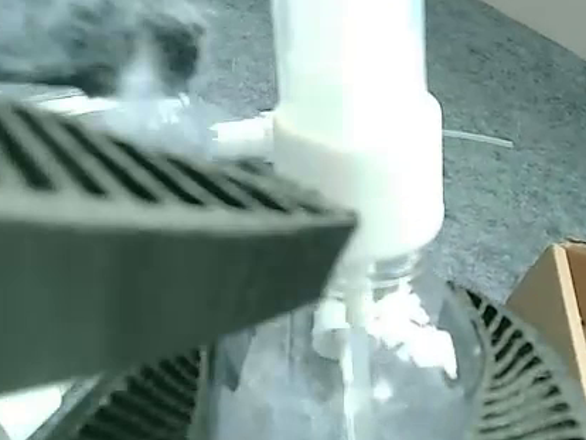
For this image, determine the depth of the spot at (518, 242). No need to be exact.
approximately 0.29 m
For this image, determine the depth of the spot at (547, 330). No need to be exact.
approximately 0.22 m
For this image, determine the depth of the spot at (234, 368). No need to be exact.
approximately 0.10 m
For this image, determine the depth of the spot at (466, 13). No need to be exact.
approximately 0.42 m
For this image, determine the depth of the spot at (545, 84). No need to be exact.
approximately 0.39 m
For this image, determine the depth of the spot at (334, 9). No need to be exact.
approximately 0.07 m
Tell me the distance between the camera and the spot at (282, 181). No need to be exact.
approximately 0.08 m
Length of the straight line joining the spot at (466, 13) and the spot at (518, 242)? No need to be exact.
approximately 0.20 m
